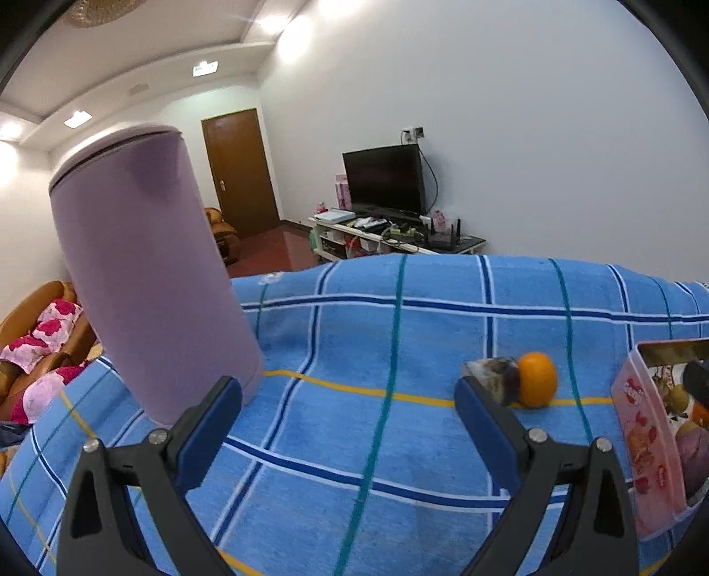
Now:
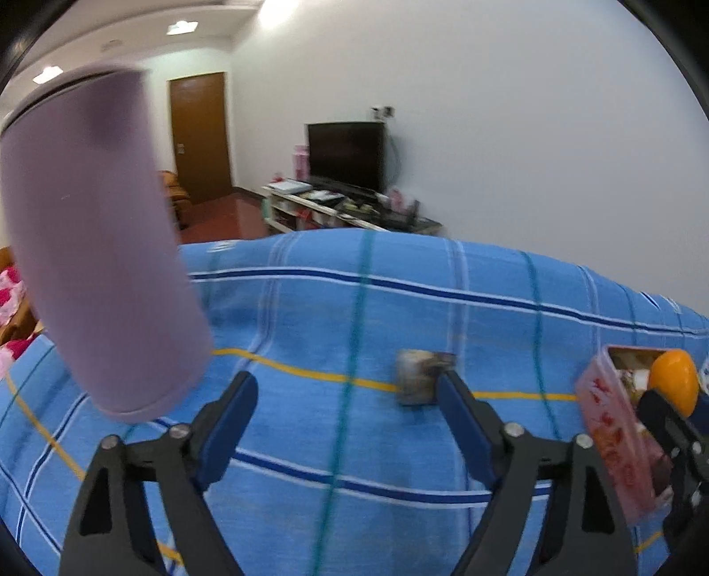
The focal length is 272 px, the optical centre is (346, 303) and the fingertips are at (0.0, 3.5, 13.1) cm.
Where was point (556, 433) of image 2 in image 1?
[589, 437]
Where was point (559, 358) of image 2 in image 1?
[592, 361]
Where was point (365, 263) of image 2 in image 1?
[398, 286]
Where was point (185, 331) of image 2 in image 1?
[236, 353]
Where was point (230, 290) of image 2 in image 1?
[277, 318]
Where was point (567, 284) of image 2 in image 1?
[597, 285]
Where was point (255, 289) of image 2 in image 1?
[299, 316]
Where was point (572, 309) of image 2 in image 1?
[603, 310]
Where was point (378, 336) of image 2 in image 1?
[415, 352]
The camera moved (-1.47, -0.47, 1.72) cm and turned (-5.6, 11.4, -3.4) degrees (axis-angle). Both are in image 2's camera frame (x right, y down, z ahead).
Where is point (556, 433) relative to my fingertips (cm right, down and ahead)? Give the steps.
Same point in image 1: (589, 437)
Lens distortion: too large to triangulate
Estimated depth ≈ 13.6 cm
Right of the camera ≈ 15.2 cm
Down from the camera ≈ 9.4 cm
Offset = (right, down, depth) - fingertips = (15.2, 9.4, 13.6) - (0.0, 3.5, 13.1) = (15.2, 5.9, 0.5) cm
Would closing now pinch that exact spot? no
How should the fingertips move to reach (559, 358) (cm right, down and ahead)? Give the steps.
Same point in image 1: (592, 361)
Lens distortion: too large to triangulate
Estimated depth ≈ 18.1 cm
Right of the camera ≈ 18.6 cm
Down from the camera ≈ 4.8 cm
Offset = (right, down, depth) - fingertips = (18.6, 4.8, 18.1) - (0.0, 3.5, 13.1) = (18.6, 1.3, 5.0) cm
Would closing now pinch that exact spot? no
